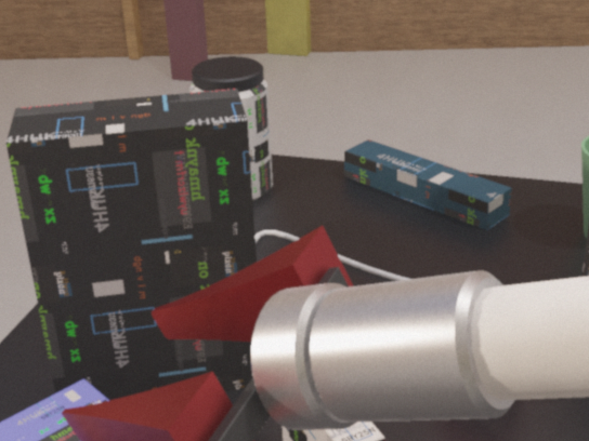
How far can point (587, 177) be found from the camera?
2.747 feet

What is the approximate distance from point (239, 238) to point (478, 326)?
345 millimetres

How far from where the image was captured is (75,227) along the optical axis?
613 millimetres

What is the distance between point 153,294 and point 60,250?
7.2 centimetres

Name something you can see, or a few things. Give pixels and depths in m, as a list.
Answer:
- box (429, 184): 0.924 m

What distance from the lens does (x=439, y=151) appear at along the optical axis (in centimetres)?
262.3

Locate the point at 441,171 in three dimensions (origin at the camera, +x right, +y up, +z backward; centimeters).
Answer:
(15.2, 5.1, -94.1)

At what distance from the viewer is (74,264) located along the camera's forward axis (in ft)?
2.05

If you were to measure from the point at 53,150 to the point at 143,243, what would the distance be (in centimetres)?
8.9

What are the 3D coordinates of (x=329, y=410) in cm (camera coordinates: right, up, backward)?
(1.3, -7.1, -34.6)

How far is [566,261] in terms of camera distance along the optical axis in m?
0.84

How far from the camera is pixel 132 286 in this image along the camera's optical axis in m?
0.64

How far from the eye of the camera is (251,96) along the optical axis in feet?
2.97

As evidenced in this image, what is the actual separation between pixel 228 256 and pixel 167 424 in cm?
31.4

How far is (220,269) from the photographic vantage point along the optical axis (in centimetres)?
64.7
